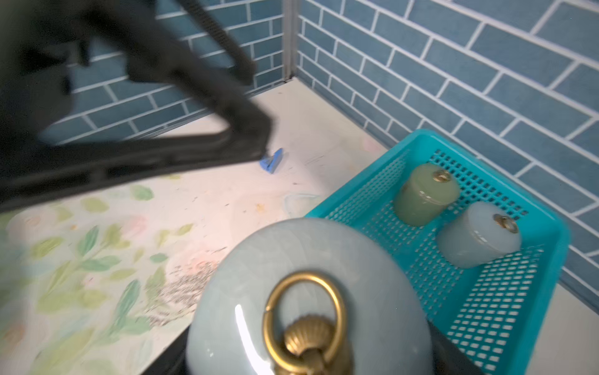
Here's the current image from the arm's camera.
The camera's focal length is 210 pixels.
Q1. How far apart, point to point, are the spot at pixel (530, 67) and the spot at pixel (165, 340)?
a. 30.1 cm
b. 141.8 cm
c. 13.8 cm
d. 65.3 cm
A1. d

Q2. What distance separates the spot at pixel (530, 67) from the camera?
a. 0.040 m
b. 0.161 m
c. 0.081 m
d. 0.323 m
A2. d

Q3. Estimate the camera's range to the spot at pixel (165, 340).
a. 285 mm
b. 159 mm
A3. a

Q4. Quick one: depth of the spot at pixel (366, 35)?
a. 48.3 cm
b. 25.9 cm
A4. a

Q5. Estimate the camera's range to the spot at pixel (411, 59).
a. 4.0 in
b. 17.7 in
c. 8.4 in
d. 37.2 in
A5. b

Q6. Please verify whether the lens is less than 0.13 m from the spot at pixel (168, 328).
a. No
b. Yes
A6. a

